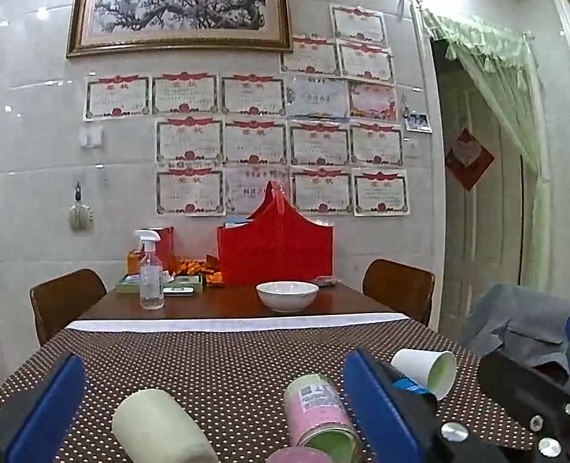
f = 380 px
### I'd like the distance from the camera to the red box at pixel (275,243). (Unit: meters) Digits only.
1.329

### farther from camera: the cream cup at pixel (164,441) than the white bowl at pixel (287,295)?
No.

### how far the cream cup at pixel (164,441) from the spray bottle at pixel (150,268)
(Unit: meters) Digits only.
0.742

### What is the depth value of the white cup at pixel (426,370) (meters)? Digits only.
0.470

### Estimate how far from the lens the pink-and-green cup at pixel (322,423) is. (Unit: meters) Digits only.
0.328

